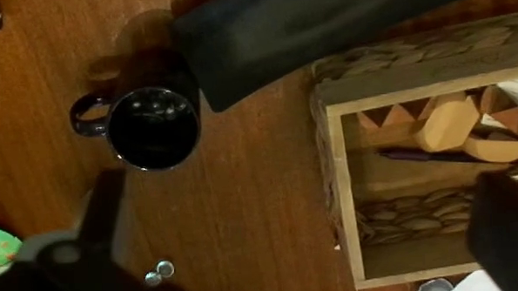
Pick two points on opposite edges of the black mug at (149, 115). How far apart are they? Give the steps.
True size ≈ 9.5 cm
Endpoints: (110, 146), (195, 80)
Size in pixels = √((195 - 110)² + (146 - 80)²) = 108 px
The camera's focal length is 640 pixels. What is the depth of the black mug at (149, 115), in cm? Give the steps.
Depth = focal length · true size / size in pixels = 640 · 9.5 / 108 = 56.3 cm
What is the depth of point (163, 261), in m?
0.728
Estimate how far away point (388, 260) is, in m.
0.612
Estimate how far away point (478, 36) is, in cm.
54.3
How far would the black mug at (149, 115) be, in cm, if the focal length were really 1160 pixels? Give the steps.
Depth = focal length · true size / size in pixels = 1160 · 9.5 / 108 = 102.0 cm
